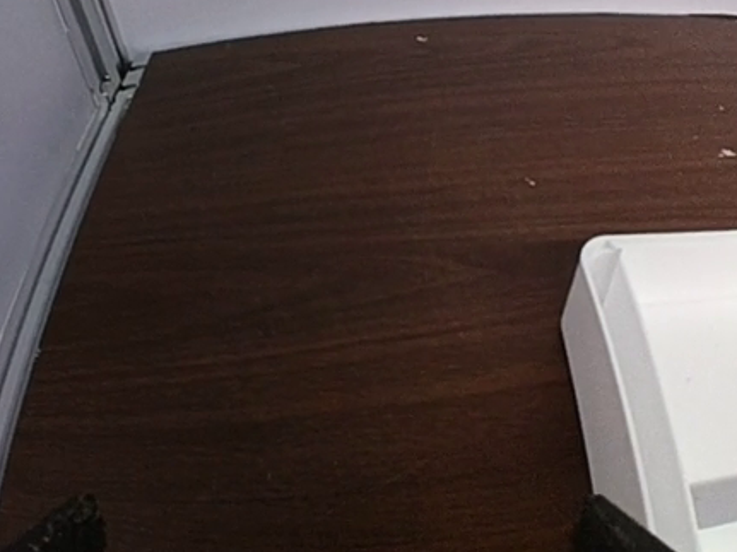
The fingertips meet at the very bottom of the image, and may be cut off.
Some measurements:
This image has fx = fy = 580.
TCP approach distance the white tray at (715, 344): 9.5 cm
lateral correction for the white tray at (715, 344): right
